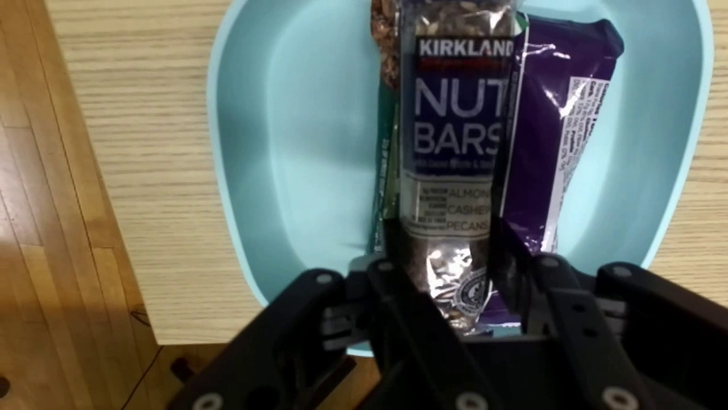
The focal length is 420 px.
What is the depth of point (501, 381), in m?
0.086
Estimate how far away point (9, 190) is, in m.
1.024
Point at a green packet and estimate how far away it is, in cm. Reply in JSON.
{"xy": [385, 208], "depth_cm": 17.6}
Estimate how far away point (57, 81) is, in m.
0.918
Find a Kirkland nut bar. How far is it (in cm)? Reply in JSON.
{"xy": [456, 33], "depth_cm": 12.5}
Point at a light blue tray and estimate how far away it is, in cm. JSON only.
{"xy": [294, 60], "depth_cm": 16.9}
